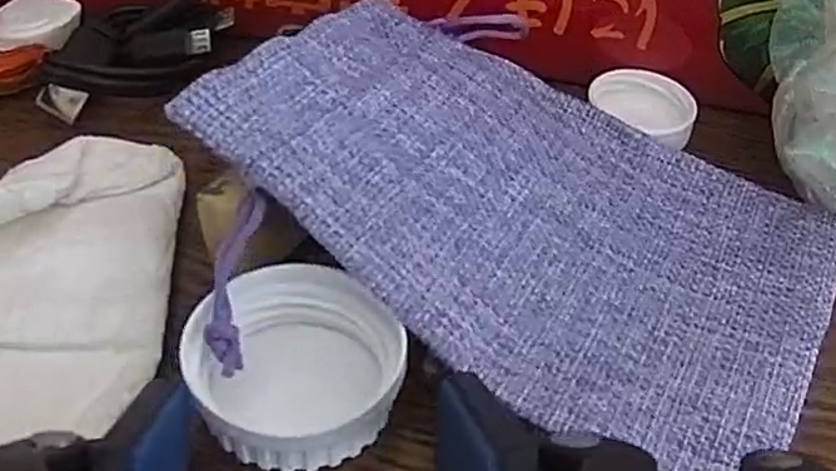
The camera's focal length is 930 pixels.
Prompt: Can you estimate how far the purple woven pouch at pixel (615, 284) is from the white lid at pixel (309, 398) (inches)? Format: JSON
Response: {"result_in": 3}

Prompt: Would the white lid at pixel (309, 398) go between two walls 1.1 inches apart? Format: JSON
Response: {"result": false}

Prompt: Which one is more distant from the lens: the white lid at pixel (309, 398) or the purple woven pouch? Format: JSON
Response: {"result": "purple woven pouch"}

